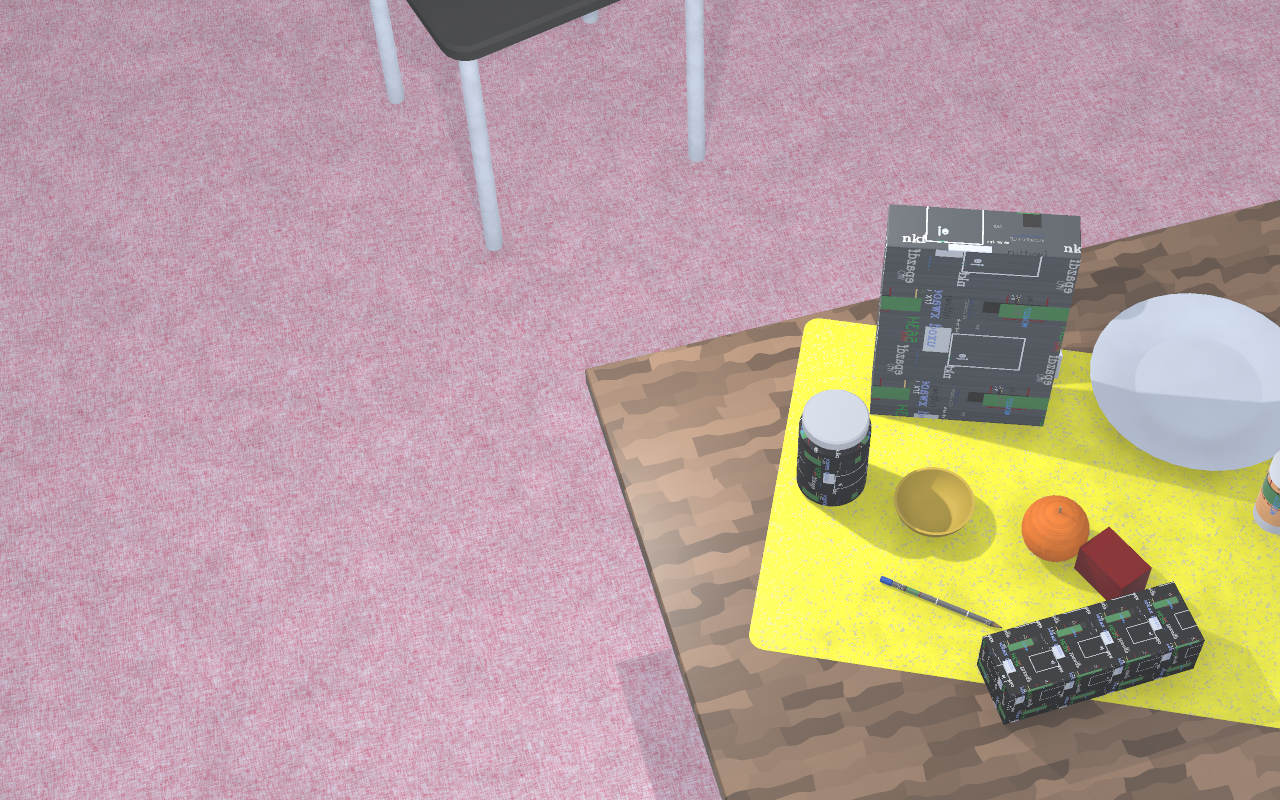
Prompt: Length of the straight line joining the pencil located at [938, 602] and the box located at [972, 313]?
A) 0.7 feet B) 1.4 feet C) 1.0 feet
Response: C

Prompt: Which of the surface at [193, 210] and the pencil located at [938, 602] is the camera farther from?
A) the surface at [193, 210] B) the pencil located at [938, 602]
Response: A

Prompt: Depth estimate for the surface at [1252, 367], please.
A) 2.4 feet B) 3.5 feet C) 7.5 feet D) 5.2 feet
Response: C

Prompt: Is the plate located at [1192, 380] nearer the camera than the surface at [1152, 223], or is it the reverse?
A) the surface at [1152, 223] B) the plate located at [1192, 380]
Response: B

